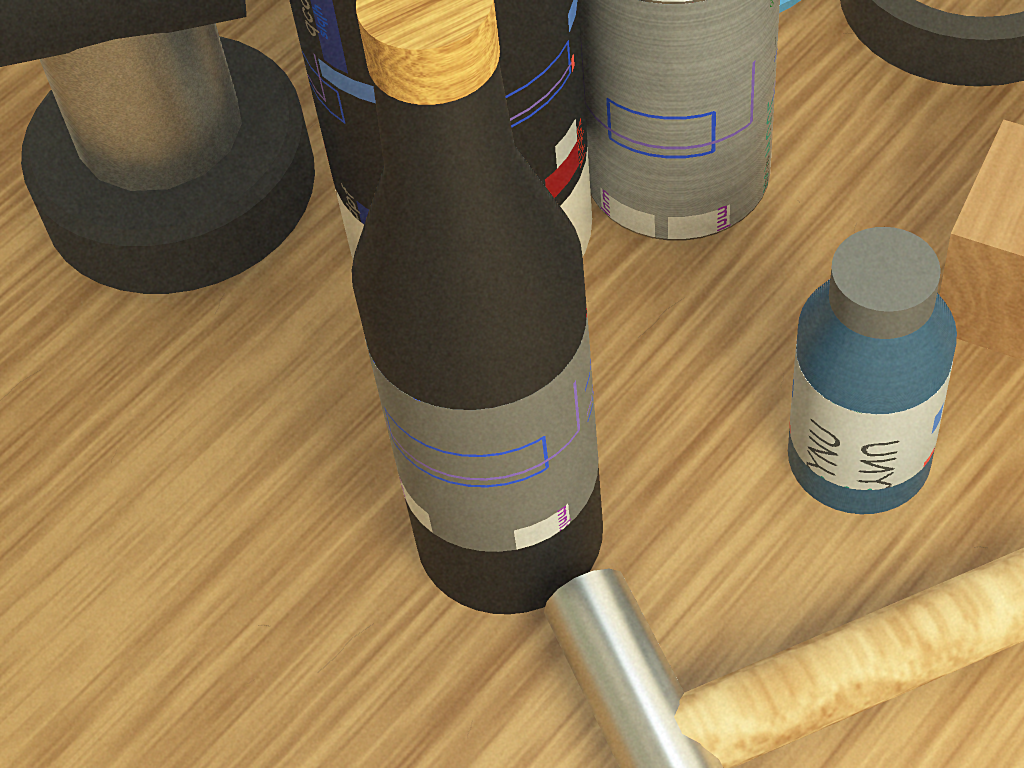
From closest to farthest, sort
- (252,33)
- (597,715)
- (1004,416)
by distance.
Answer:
(597,715), (1004,416), (252,33)

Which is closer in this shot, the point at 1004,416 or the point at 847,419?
the point at 847,419

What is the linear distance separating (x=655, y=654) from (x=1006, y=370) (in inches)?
6.47

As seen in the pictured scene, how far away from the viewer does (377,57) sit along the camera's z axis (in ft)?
1.314

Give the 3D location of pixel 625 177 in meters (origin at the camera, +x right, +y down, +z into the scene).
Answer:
(0.039, -0.070, 0.628)

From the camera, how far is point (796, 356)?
0.551m

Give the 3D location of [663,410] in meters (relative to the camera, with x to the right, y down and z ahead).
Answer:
(0.050, 0.009, 0.612)

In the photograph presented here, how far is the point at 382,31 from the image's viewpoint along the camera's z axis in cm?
39.6

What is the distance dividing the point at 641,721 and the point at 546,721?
0.133 ft

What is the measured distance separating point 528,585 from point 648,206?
149 mm

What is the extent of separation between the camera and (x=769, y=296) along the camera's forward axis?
2.083ft

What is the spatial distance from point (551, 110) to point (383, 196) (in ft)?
0.462

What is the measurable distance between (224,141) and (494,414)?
206mm

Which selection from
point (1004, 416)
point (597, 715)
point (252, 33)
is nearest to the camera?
point (597, 715)

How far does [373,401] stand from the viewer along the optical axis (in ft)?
2.045

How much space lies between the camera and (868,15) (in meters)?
0.685

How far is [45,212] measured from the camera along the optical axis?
0.641 m

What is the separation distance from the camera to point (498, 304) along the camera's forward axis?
45.3 centimetres

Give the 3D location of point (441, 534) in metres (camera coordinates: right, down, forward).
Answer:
(-0.021, 0.044, 0.543)

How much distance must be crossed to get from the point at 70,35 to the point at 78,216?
3.36 inches

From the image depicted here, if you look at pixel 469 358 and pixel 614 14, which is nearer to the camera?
pixel 469 358

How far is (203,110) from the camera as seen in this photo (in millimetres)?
622
